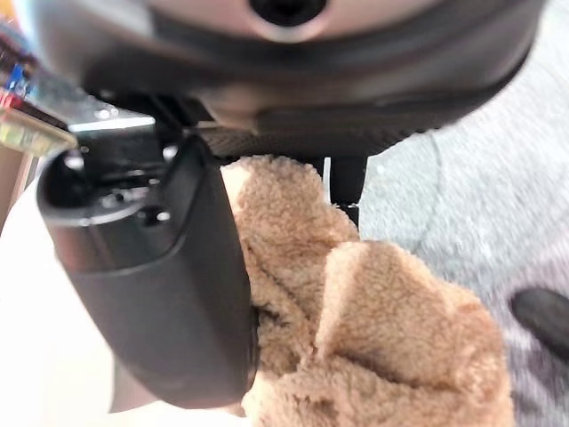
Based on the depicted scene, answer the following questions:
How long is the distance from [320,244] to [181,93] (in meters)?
0.060

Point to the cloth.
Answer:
(372, 338)

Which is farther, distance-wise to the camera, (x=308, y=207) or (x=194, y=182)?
(x=308, y=207)

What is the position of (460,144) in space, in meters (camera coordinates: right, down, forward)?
(0.309, -0.136, 0.472)

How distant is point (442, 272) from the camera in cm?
44.2

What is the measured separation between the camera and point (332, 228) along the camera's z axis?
0.091m

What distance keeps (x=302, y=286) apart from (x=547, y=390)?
1.567ft

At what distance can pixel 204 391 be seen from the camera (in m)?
0.075

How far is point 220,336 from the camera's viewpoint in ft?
0.227

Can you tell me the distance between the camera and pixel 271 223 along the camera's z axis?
8.9 cm

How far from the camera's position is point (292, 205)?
0.089 metres

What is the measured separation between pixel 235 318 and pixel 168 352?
18 millimetres

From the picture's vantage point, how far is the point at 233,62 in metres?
0.046

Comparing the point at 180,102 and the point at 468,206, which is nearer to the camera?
the point at 180,102

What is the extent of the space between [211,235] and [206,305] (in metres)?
0.017

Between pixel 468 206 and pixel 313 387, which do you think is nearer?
pixel 313 387

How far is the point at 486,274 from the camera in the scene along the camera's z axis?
415 millimetres

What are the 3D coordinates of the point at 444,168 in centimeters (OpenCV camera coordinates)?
(28.4, -9.5, 47.5)
